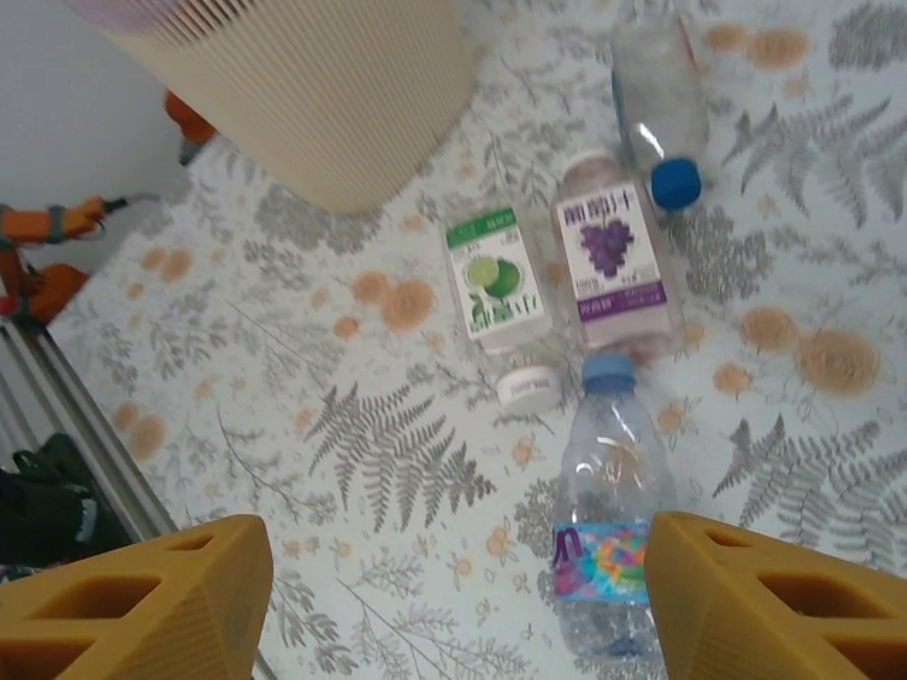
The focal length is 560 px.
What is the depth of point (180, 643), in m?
0.066
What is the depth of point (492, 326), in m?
0.362
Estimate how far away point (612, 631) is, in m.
0.274
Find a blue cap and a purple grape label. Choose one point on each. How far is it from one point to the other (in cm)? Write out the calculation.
Blue cap: pixel (675, 176), depth ≈ 36.1 cm
Purple grape label: pixel (644, 296), depth ≈ 33.4 cm
Gap across the image ≈ 8.6 cm
Depth gap = 36.1 - 33.4 = 2.7 cm
Straight-line distance = sqrt(gap across the image^2 + depth gap^2) = sqrt(8.6^2 + 2.7^2) = 9.0 cm
